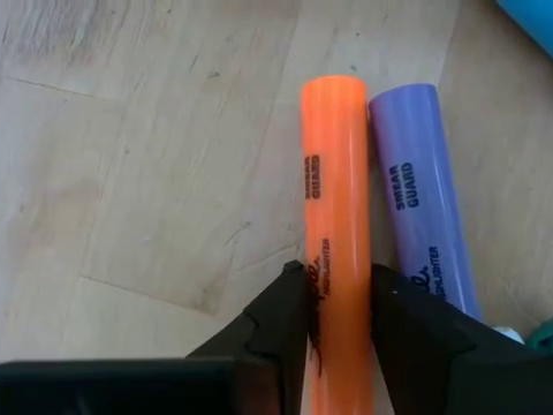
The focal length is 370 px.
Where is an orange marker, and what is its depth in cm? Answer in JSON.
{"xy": [333, 93], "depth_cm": 9.2}
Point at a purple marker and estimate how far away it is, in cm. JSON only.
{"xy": [404, 108], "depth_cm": 9.2}
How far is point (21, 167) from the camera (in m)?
0.119
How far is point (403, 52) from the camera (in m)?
0.110
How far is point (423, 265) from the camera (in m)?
0.090
